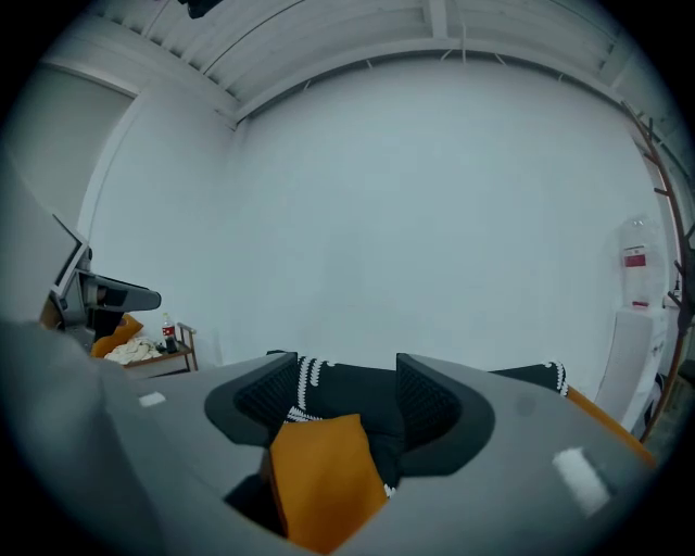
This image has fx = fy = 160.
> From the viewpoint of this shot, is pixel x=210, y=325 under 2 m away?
Yes
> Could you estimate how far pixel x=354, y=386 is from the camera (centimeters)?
66.0 cm
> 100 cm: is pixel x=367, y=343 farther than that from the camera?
No
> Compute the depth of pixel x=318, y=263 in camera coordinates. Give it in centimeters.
82.5 cm
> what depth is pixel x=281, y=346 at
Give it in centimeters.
89.2 cm
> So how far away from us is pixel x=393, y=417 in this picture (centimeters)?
54.9 cm
